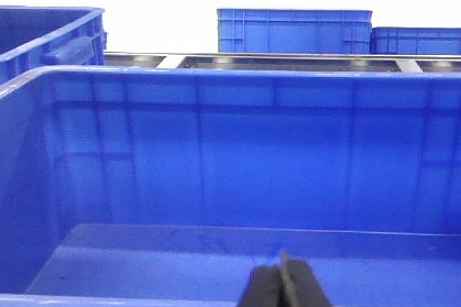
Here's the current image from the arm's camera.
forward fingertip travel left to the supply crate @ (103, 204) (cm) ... 38.0
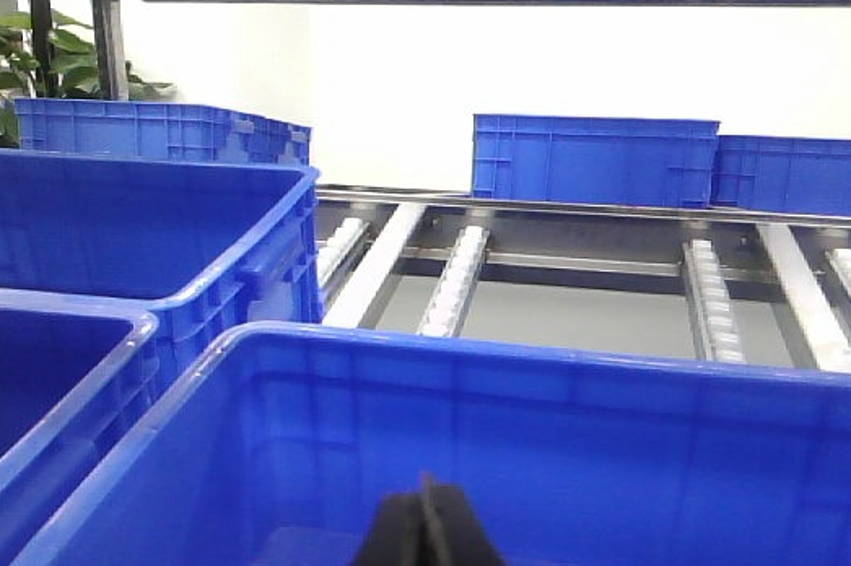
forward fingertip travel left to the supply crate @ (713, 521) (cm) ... 32.0
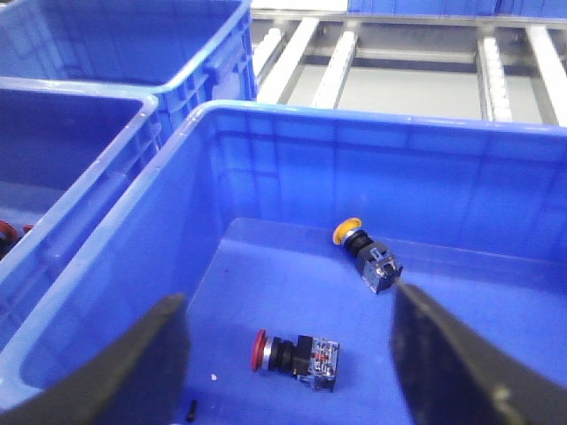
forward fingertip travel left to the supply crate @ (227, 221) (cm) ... 39.1
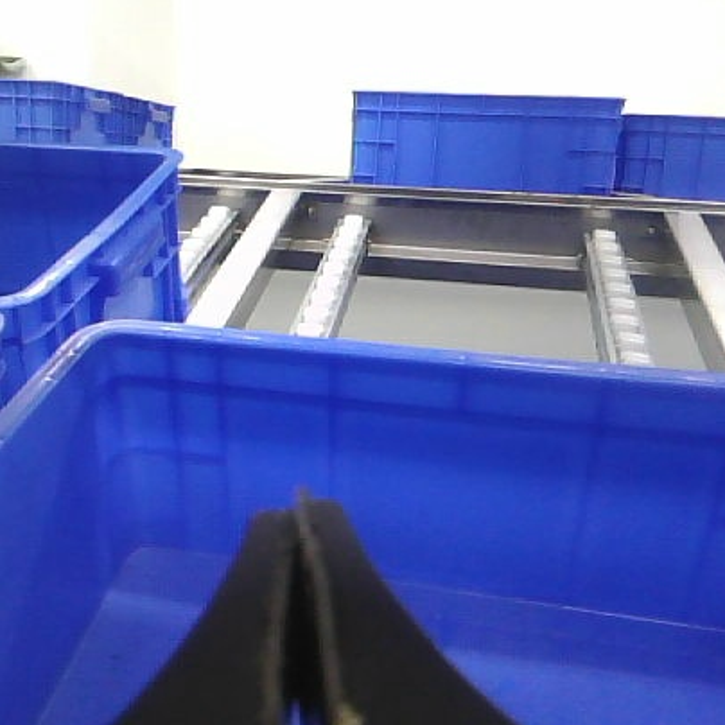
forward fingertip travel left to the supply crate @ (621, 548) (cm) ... 32.0
